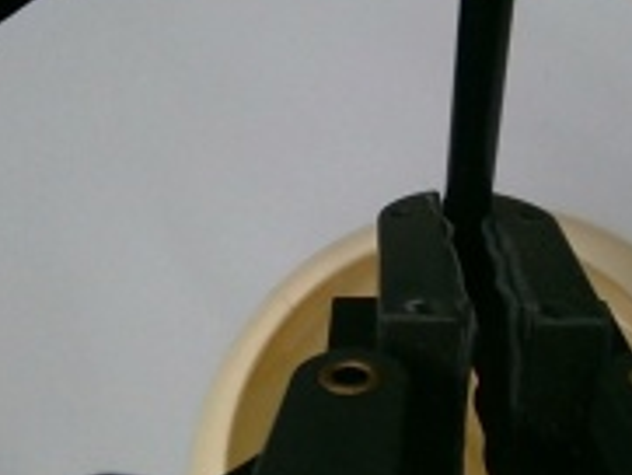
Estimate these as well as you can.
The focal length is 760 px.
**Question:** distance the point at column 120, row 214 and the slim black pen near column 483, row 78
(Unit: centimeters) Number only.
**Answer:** 24.3

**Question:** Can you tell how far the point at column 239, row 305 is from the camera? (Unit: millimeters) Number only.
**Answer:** 271

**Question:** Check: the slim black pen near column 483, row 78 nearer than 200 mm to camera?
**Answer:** Yes.

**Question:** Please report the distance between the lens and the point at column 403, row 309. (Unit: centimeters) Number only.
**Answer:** 7.8

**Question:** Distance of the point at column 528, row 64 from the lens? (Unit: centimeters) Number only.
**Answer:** 28.3

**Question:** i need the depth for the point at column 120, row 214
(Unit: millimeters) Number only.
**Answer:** 310

